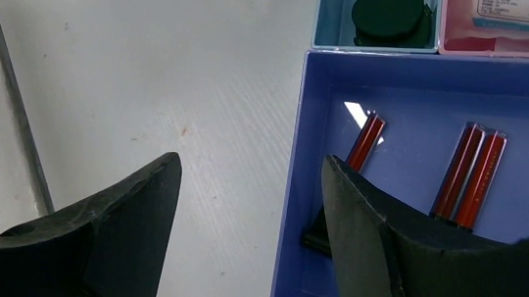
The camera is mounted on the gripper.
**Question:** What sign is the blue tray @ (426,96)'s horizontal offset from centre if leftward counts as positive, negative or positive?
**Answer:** negative

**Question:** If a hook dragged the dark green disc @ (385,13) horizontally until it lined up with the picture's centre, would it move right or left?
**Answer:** left

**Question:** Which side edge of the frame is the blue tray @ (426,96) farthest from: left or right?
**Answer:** left

